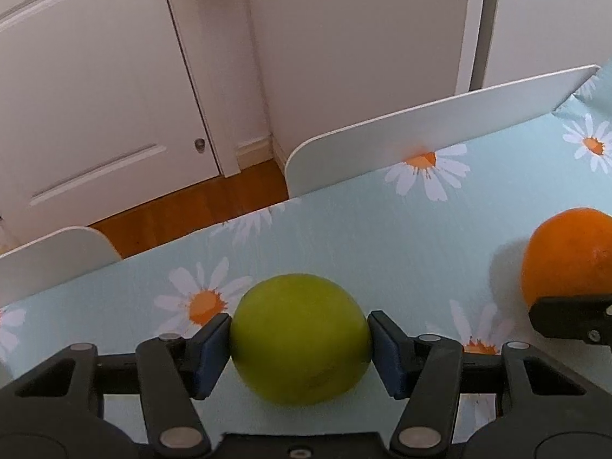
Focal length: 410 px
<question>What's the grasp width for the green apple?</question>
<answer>approx. 4.6 centimeters</answer>
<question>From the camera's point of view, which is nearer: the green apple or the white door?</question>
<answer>the green apple</answer>
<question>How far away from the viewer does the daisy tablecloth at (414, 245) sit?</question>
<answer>approx. 20.5 centimeters</answer>
